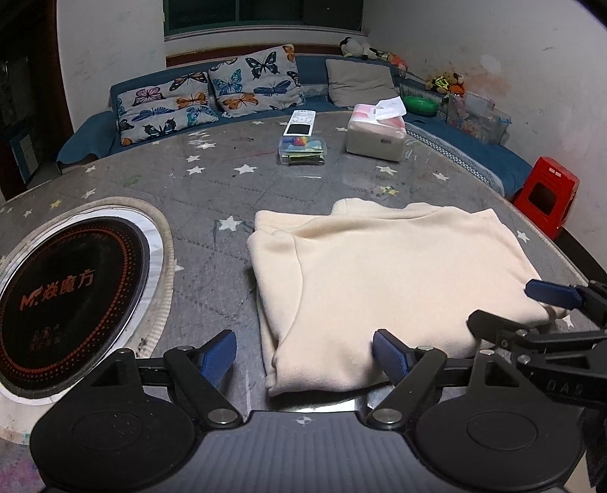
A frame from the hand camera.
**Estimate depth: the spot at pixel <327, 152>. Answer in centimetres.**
40.0 centimetres.

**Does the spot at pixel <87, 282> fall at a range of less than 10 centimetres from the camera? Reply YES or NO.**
NO.

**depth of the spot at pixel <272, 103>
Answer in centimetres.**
163.8 centimetres.

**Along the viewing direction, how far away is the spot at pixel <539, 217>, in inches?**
46.1 inches.

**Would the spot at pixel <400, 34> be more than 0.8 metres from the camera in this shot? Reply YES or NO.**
YES.

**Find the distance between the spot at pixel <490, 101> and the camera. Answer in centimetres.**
138.0 centimetres.

